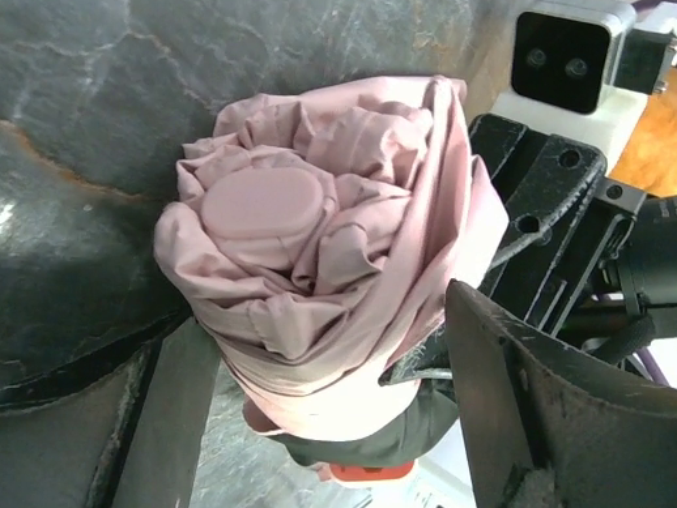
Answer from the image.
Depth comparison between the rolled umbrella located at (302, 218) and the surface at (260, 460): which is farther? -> surface at (260, 460)
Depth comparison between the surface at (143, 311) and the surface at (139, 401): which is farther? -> surface at (143, 311)
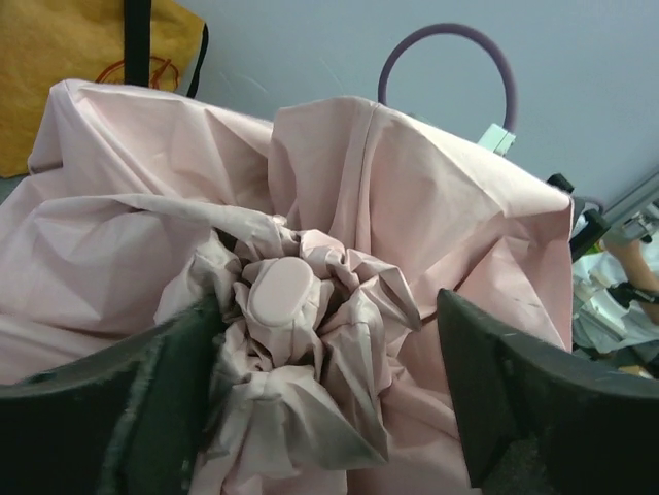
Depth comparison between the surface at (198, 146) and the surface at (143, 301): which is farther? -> surface at (198, 146)
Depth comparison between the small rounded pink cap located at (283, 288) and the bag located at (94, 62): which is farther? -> bag
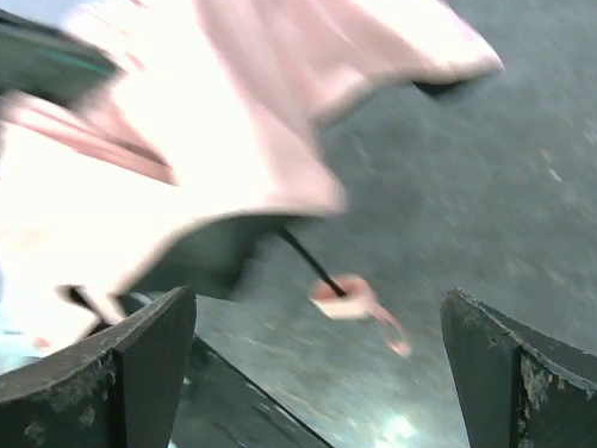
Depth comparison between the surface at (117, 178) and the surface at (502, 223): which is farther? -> surface at (502, 223)
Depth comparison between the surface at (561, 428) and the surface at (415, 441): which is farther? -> surface at (415, 441)
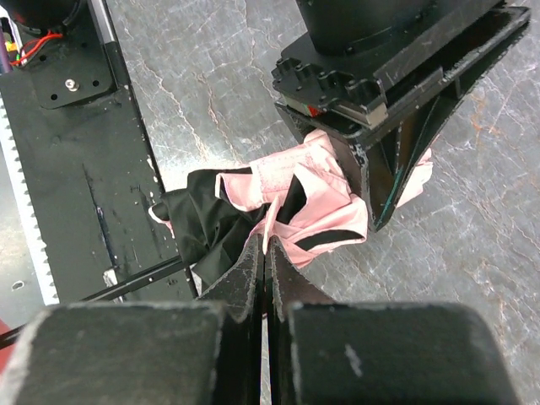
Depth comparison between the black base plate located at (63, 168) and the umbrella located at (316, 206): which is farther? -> black base plate
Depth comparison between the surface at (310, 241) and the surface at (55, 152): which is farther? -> surface at (55, 152)
